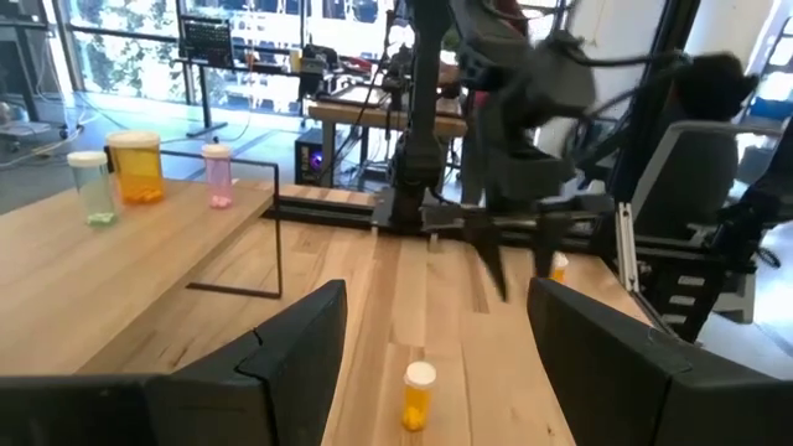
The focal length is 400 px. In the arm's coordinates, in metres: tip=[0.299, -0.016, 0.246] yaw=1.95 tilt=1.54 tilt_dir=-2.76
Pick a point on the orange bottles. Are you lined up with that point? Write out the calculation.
Orange bottles: at (419, 395)
Spot straight below the gripper: below the image
Offset right in the image ≈ 0.030 m
Offset up in the image ≈ 0.175 m
Image right, in the arm's axes = (cos(yaw), sin(yaw)) = (cos(1.95), sin(1.95)) = (-0.370, 0.929)
Image up, in the arm's axes = (-sin(yaw), cos(yaw)) = (-0.929, -0.370)
Move = offset right × image right + offset up × image up = 0.030 × (-0.370, 0.929) + 0.175 × (-0.929, -0.370) = (-0.174, -0.037) m
New position = tip + move = (0.299, -0.016) + (-0.174, -0.037) = (0.125, -0.053) m
Distance to move = √((-0.174)² + (-0.037)²) = 0.178 m
Lined up (within 0.02 m)? 0.178 ≥ 0.02, so no
